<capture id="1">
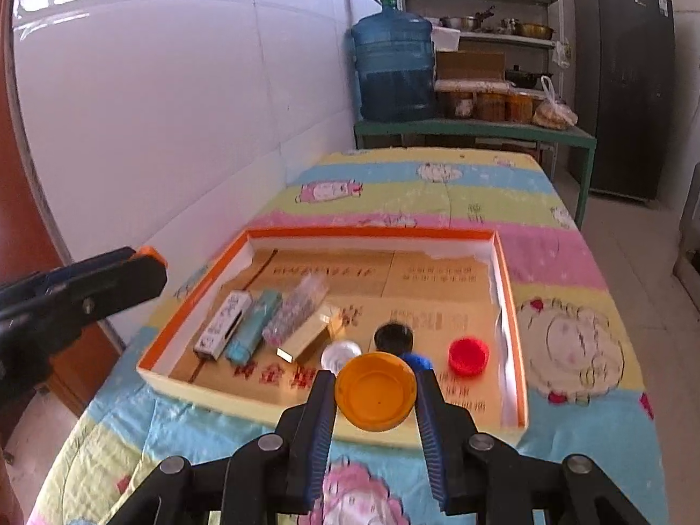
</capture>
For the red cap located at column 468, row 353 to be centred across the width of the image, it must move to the left.
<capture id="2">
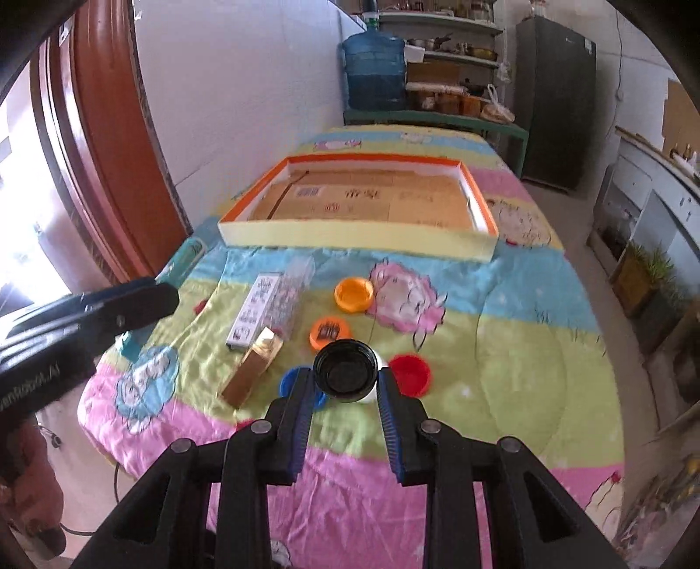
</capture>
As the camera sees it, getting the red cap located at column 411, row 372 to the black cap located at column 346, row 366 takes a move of 4.4 cm to the left, 1.6 cm up and 5.0 cm back.
